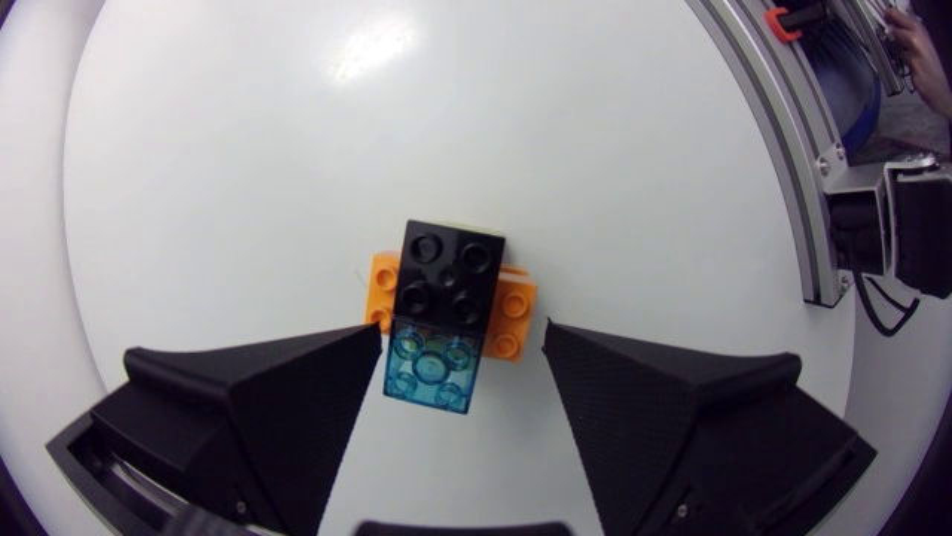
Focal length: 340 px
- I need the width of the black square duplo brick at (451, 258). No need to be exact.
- ~3 cm
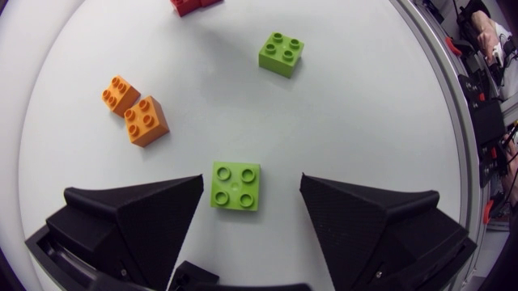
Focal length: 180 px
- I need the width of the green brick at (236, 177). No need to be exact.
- ~3 cm
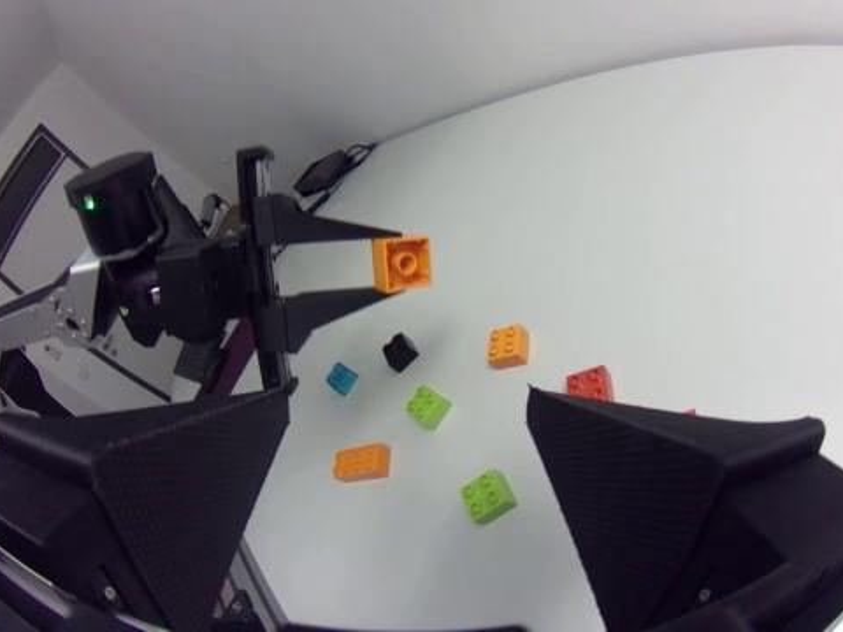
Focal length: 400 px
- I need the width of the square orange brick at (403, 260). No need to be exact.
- ~3 cm
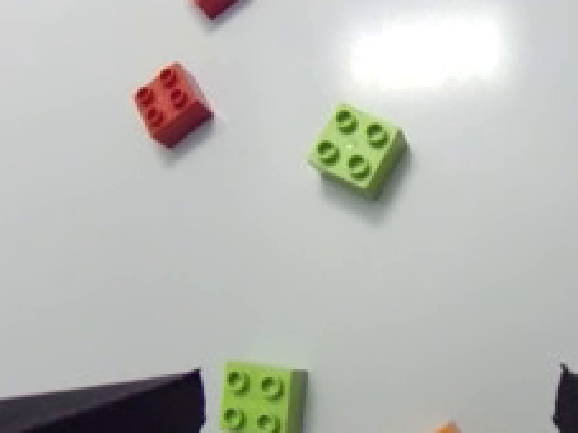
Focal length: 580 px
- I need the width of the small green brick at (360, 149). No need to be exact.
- ~3 cm
